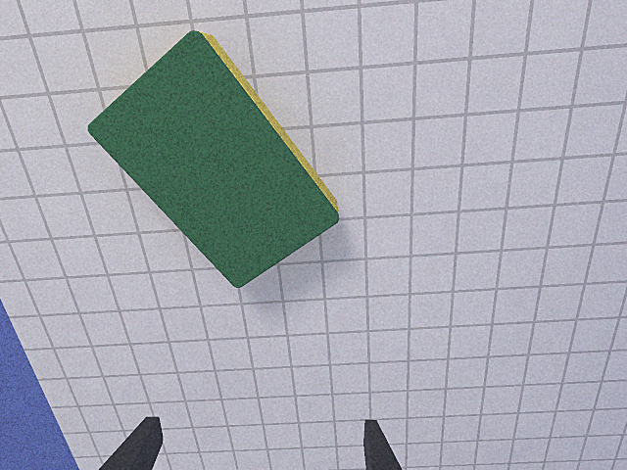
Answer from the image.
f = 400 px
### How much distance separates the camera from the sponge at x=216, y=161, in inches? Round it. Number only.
8

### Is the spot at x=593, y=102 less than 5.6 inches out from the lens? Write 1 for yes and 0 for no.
0

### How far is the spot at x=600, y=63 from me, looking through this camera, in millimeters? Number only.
201

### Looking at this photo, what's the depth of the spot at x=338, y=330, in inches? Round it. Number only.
11

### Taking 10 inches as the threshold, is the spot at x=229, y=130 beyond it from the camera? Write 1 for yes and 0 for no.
0

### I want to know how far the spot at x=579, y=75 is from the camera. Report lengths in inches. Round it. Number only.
8

